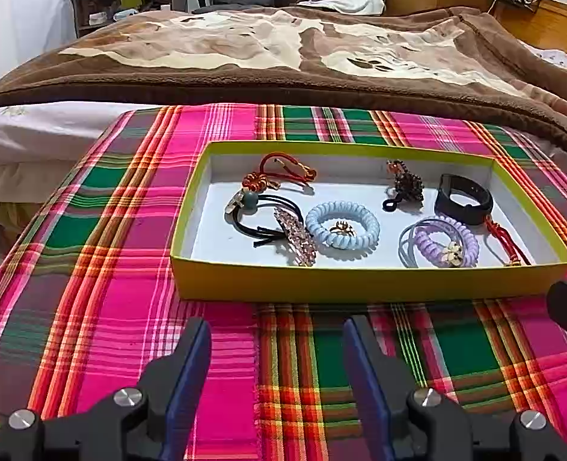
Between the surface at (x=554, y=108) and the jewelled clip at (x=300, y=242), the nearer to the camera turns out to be the jewelled clip at (x=300, y=242).
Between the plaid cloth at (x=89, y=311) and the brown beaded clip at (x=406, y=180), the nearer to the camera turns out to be the plaid cloth.
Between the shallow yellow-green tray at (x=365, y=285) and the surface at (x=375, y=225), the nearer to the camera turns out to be the shallow yellow-green tray at (x=365, y=285).
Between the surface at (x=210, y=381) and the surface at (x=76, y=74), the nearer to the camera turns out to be the surface at (x=210, y=381).
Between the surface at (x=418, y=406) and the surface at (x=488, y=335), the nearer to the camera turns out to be the surface at (x=418, y=406).
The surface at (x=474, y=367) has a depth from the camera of 18.6 cm.
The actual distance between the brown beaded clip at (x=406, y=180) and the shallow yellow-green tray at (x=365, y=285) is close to 12.4 cm.
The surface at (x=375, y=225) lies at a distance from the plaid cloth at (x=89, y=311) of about 20.3 cm.
